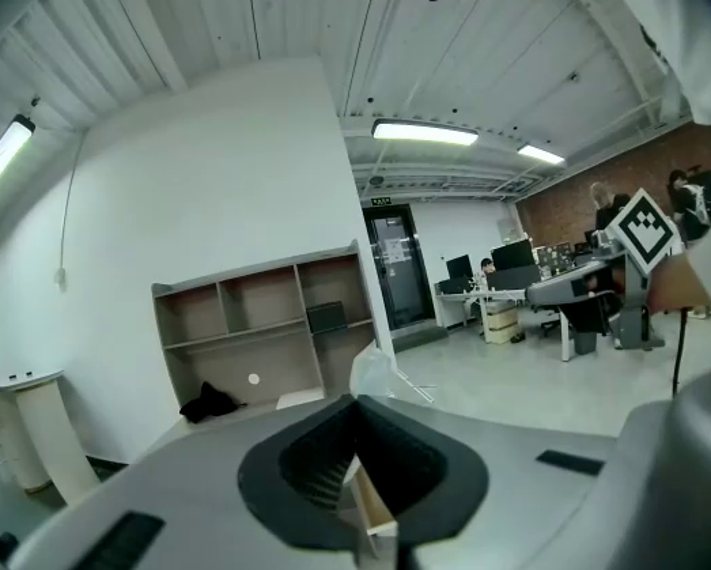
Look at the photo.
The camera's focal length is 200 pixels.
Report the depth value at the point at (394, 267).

414.3 cm

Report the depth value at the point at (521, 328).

280.2 cm

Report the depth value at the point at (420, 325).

409.2 cm

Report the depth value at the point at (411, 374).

250.1 cm

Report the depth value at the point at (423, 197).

418.8 cm

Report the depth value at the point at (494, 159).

309.9 cm

